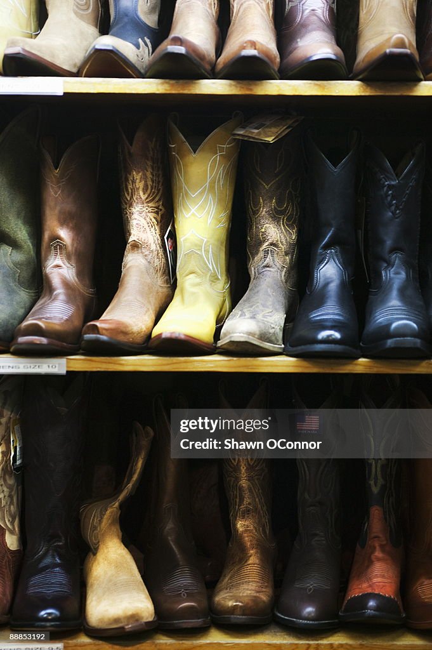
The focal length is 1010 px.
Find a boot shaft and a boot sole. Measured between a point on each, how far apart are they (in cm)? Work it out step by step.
Boot shaft: pixel (146, 195), depth ≈ 148.9 cm
Boot sole: pixel (322, 351), depth ≈ 132.5 cm
Offset in the image plane ≈ 33.2 cm
Depth offset = 148.9 − 132.5 = 16.4 cm
Straight-line distance = √(offset in the image plane² + depth offset²) = √(33.2² + 16.4²) = 37.0 cm
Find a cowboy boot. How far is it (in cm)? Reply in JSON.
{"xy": [51, 506], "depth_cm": 143.8}
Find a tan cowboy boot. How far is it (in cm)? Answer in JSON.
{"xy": [199, 239], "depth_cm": 145.9}
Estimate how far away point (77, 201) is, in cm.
148.6
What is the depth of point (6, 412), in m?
1.453
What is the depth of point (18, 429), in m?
1.472
